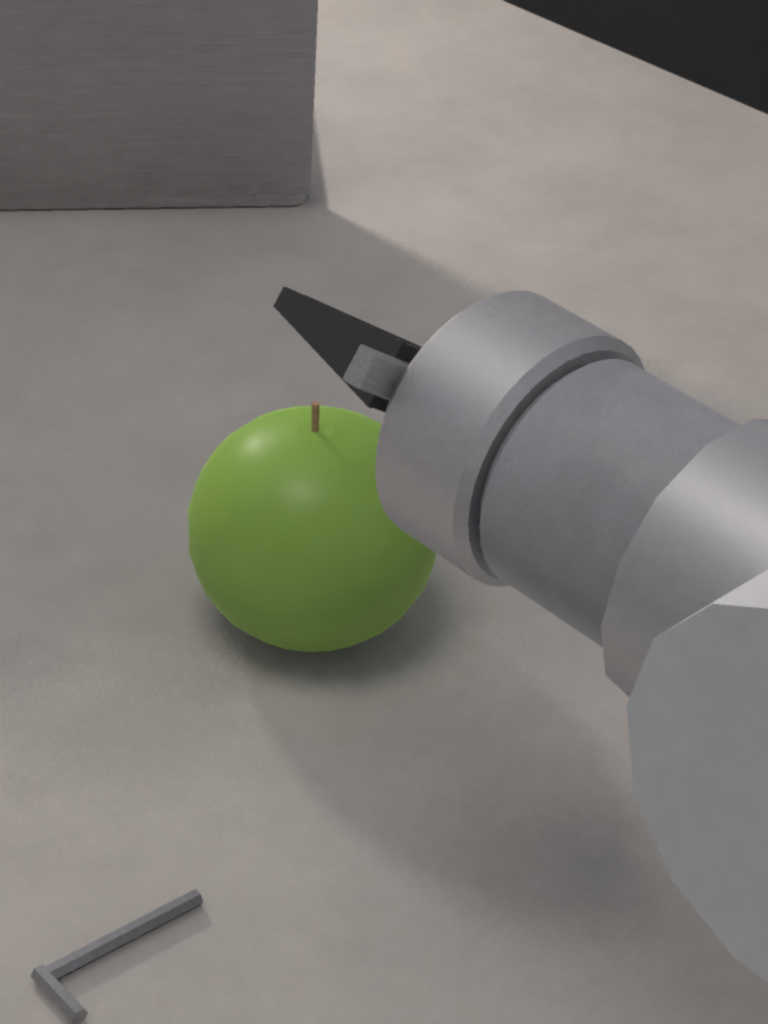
I'd like the distance from the camera to the spot at <205, 173>. Report lengths in millimetres. Number only. -> 1022
From this vantage point, how far off is the hex key at <103, 948> (millimetres)? Number only. -> 656
farther from camera: the spot at <364, 747> or the spot at <713, 604>? -> spot at <364, 747>
Say the depth of the spot at <677, 571>. Report lengths in millimetres. Number only. -> 504
